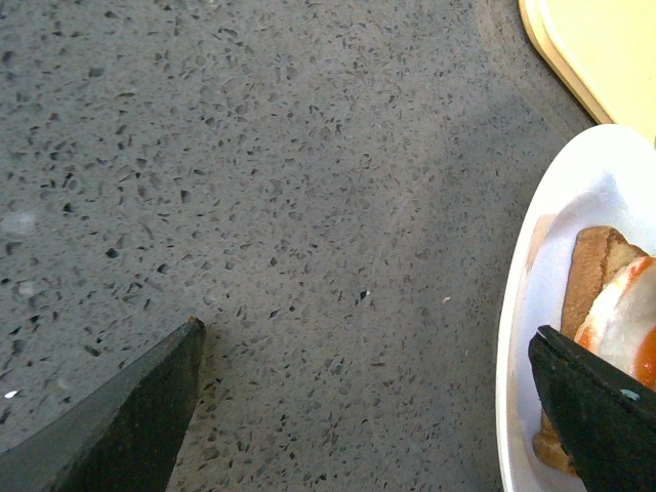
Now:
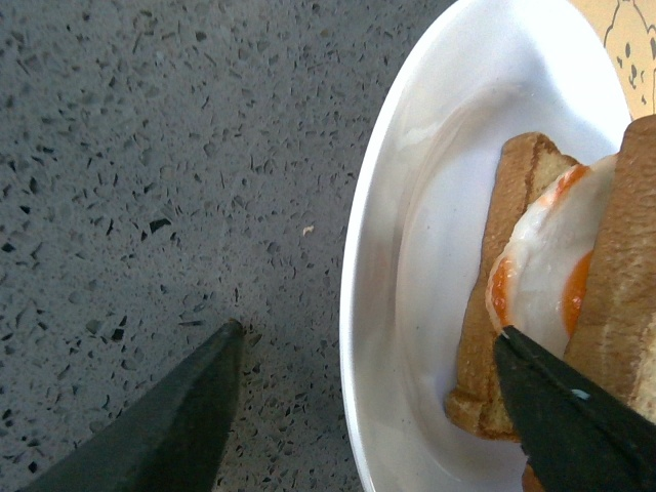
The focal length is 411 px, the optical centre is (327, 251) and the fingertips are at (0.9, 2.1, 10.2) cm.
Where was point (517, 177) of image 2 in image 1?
[592, 261]
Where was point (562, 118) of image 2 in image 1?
[630, 216]
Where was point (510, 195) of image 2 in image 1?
[587, 275]
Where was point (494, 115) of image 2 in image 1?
[577, 211]
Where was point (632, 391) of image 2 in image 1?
out of view
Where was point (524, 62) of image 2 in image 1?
[606, 175]
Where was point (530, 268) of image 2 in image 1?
[608, 336]
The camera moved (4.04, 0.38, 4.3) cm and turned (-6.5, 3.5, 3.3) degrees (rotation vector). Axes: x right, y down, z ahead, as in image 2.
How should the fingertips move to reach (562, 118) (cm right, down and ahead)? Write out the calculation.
Match in image 1: (630, 216)
Lens distortion: small
Without the rotation = (630, 216) rotated by (6.5, -3.5, -3.3) degrees = (594, 154)
Disparity in y = 154 - 118 = 36 px
Pixels from centre = 154 - 251 = -97 px
Depth = (focal length * move down - pixels from centre * move ahead) / disparity = (411 * 0.38 - (-97) * 4.3) / 36 = (156.18 - (-417.1)) / 36 = 573.28 / 36 = 15.9 cm
Right of the camera = (x - centre x) * depth / focal length = (562 - 327) * 15.9 / 411 = 9.1 cm
Down from the camera = (y - centre y) * depth / focal length = (118 - 251) * 15.9 / 411 = -5.1 cm
From the fingertips = (right, down, depth) - fingertips = (9.1, -5.1, 15.9) - (0.9, 2.1, 10.2) = (8.2, -7.2, 5.7) cm
Between the fingers? no
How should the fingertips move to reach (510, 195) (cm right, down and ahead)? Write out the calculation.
Match in image 1: (587, 275)
Lens distortion: small
Without the rotation = (587, 275) rotated by (6.5, -3.5, -3.3) degrees = (553, 215)
Disparity in x = 553 - 510 = 43 px
Pixels from centre = 553 - 327 = 226 px
Depth = (focal length * move right - pixels from centre * move ahead) / disparity = (411 * 4.04 - 226 * 4.3) / 43 = (1660.44 - 971.8) / 43 = 688.64 / 43 = 16.0 cm
Right of the camera = (x - centre x) * depth / focal length = (510 - 327) * 16.0 / 411 = 7.1 cm
Down from the camera = (y - centre y) * depth / focal length = (195 - 251) * 16.0 / 411 = -2.2 cm
From the fingertips = (right, down, depth) - fingertips = (7.1, -2.2, 16.0) - (0.9, 2.1, 10.2) = (6.2, -4.3, 5.8) cm
Between the fingers? no
